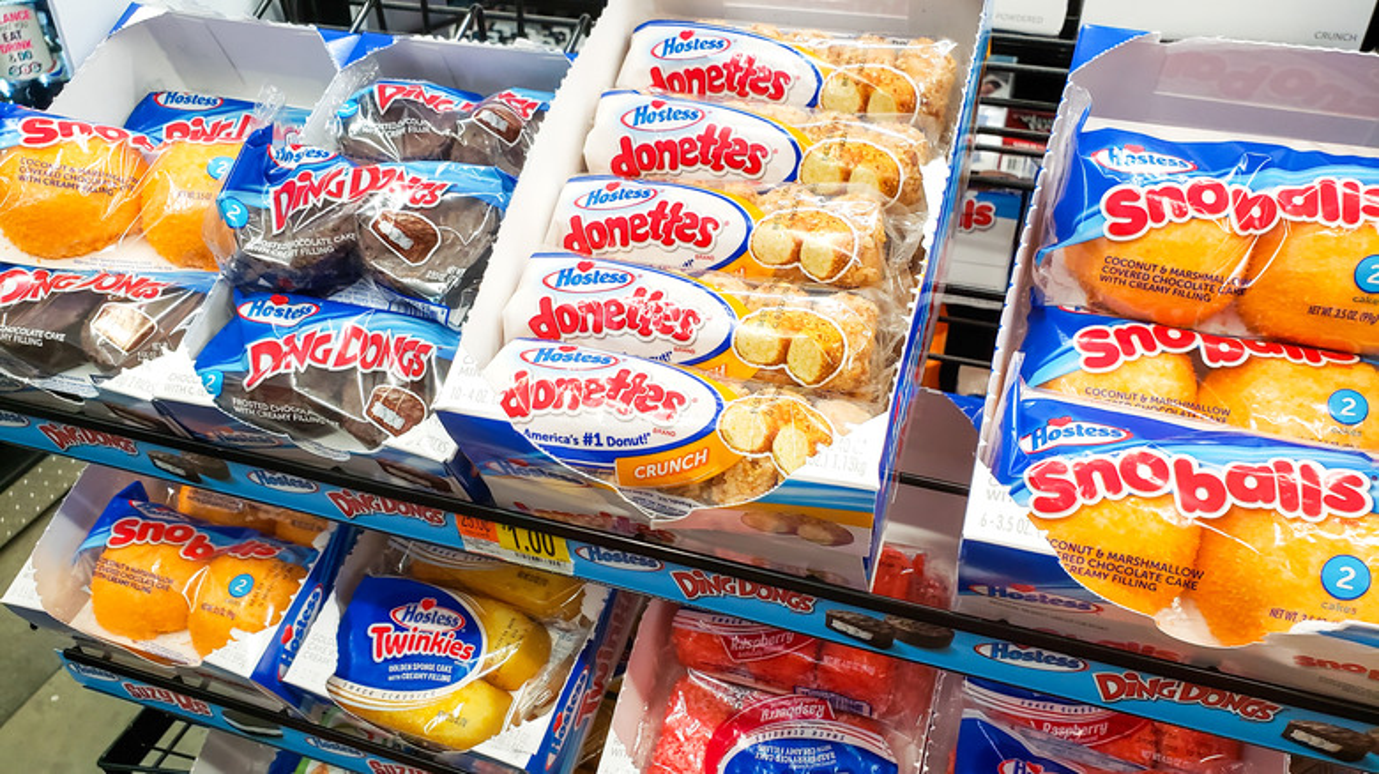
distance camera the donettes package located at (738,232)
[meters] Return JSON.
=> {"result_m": 0.666}
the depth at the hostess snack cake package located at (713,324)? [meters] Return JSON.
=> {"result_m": 0.631}
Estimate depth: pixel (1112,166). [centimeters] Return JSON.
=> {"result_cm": 63.1}
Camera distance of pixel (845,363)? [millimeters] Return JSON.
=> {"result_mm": 619}
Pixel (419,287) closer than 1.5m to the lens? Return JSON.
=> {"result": true}
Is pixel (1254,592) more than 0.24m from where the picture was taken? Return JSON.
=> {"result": true}
